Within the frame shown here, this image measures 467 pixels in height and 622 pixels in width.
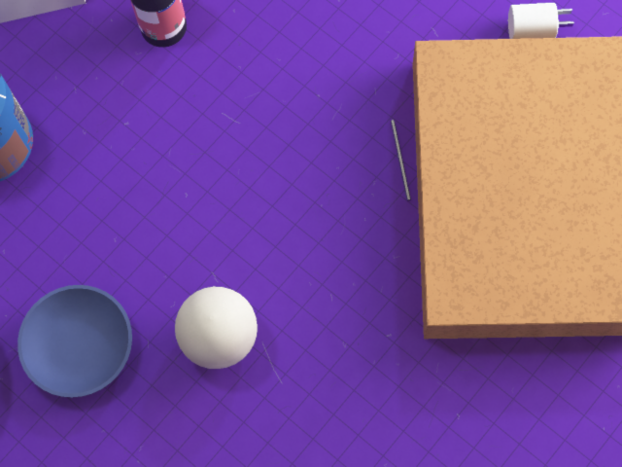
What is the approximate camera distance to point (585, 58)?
1.069 metres

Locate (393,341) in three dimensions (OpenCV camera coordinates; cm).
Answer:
(6.9, 9.0, 104.3)

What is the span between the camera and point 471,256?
3.334 ft

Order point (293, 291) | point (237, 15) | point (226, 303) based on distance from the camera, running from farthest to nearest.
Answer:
1. point (237, 15)
2. point (293, 291)
3. point (226, 303)

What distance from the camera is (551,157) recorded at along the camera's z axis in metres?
1.041

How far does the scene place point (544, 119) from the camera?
1052 mm

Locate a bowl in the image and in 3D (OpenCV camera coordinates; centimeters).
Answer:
(75, 341), at (-19.7, 9.0, 104.5)

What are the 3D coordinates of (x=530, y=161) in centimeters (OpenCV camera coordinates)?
(18.3, -6.0, 104.1)

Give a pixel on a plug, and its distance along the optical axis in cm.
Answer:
(535, 20), 109.8 cm

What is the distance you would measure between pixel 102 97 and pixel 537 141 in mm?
386

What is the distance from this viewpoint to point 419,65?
107.0 centimetres

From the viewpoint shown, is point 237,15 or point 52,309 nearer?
point 52,309

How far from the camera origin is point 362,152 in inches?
43.15

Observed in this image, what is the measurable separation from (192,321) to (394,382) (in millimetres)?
176

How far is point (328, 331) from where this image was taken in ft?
3.433

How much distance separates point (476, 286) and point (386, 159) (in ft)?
0.503

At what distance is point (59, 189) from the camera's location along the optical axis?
3.583ft

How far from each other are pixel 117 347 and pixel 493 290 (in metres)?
0.314

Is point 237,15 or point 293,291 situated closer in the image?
point 293,291
